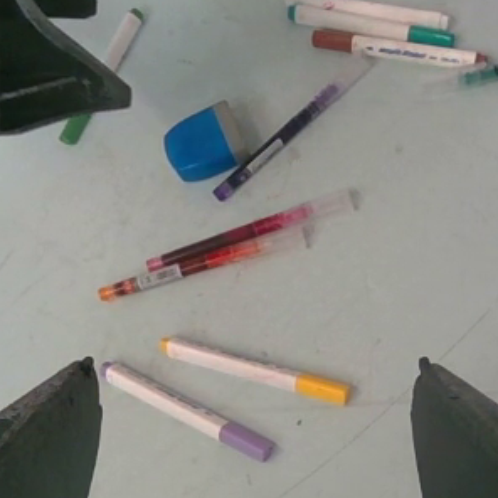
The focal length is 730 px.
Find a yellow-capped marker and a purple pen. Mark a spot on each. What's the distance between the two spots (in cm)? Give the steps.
Yellow-capped marker: pixel (317, 387), depth ≈ 42.4 cm
Purple pen: pixel (332, 91), depth ≈ 50.2 cm
Offset across the image ≈ 19.5 cm
Depth offset = 50.2 - 42.4 = 7.8 cm
Distance = sqrt(offset across the image^2 + depth offset^2) = sqrt(19.5^2 + 7.8^2) = 21.0 cm
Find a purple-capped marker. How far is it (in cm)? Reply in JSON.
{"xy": [222, 429], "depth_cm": 42.8}
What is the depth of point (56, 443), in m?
0.12
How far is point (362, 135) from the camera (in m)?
0.49
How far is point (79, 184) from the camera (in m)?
0.53
